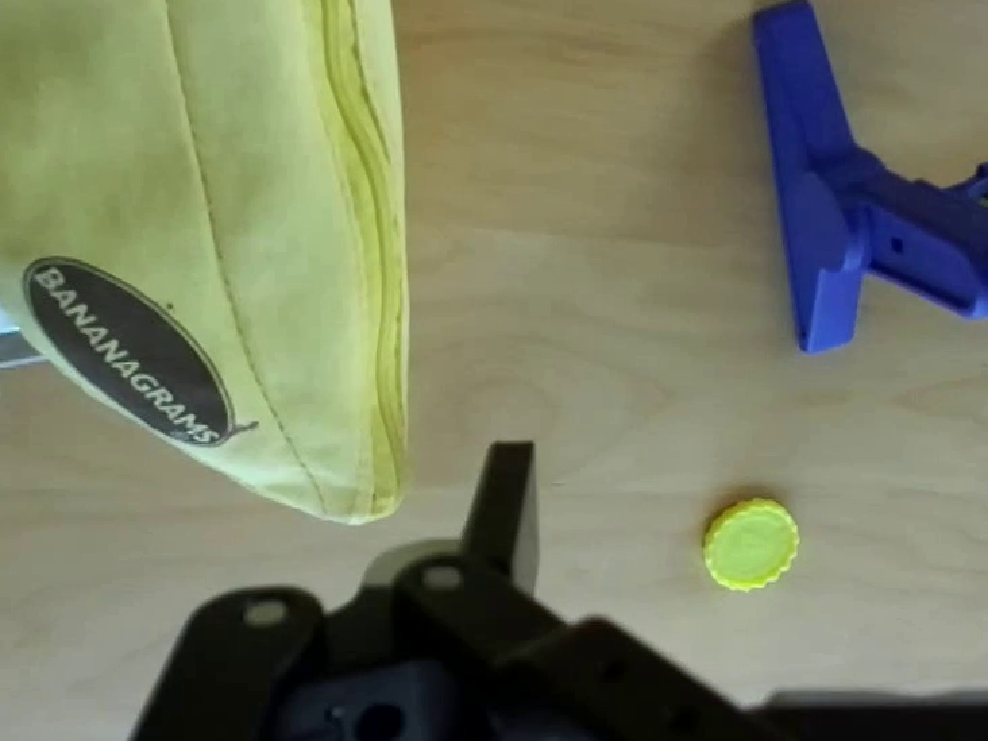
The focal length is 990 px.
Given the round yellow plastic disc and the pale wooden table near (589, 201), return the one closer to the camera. That's the pale wooden table.
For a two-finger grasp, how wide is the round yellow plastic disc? Just about 32 mm.
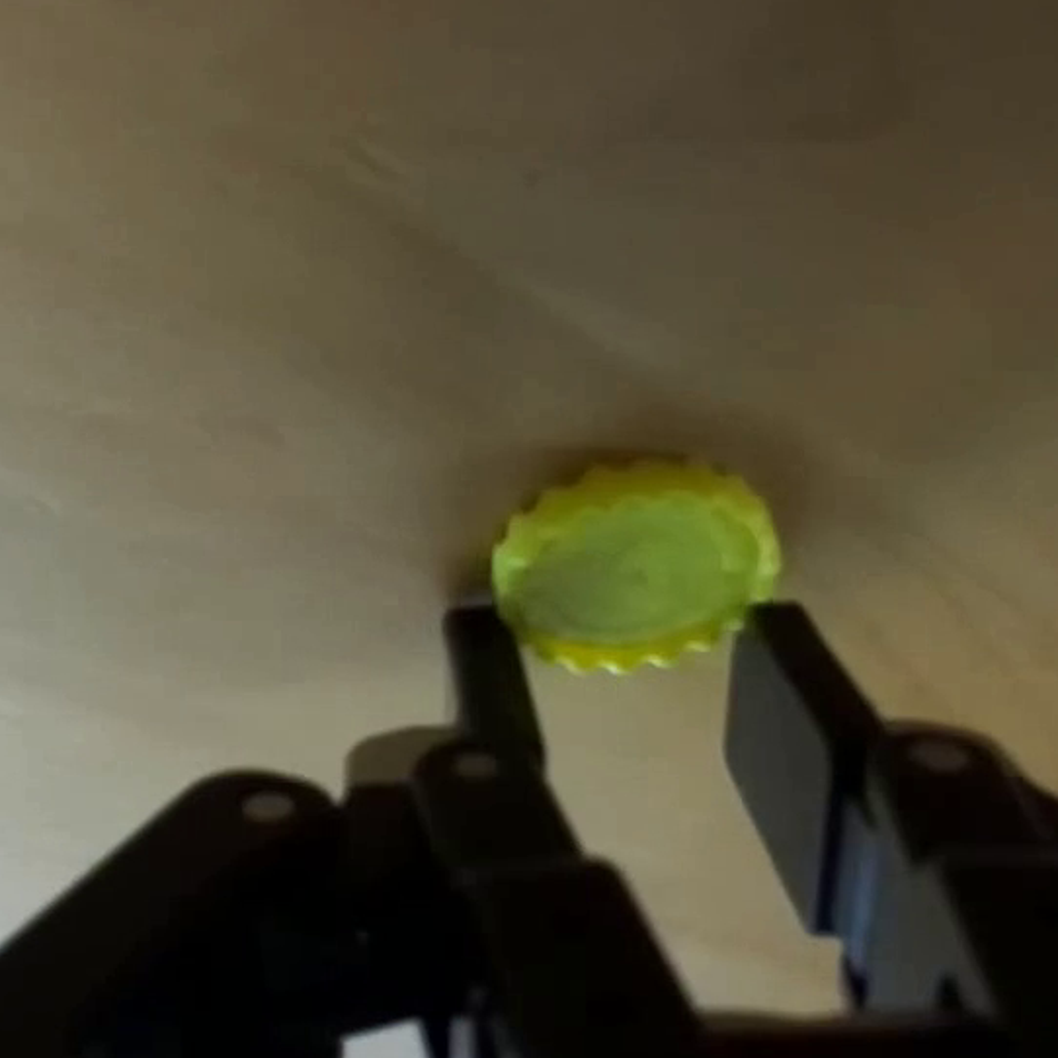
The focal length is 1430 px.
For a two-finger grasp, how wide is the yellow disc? Just about 33 mm.
